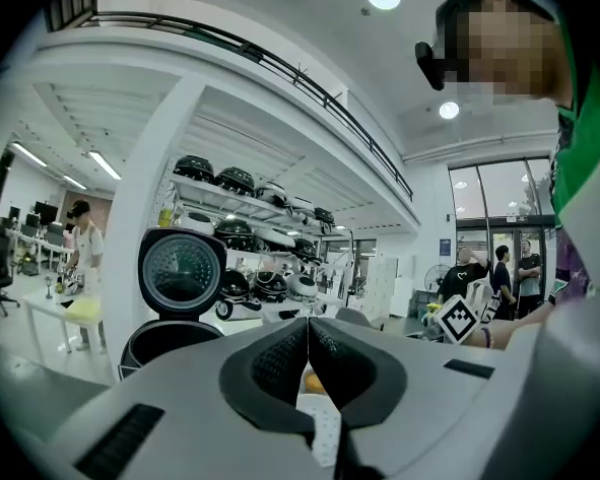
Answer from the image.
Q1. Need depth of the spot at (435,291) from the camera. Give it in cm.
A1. About 302.1 cm from the camera.

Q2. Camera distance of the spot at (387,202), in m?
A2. Close to 2.626 m.

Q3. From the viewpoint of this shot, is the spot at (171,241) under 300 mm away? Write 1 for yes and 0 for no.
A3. 0

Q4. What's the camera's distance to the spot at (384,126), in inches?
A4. It's 138.0 in away.

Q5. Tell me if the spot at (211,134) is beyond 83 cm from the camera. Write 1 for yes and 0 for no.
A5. 1

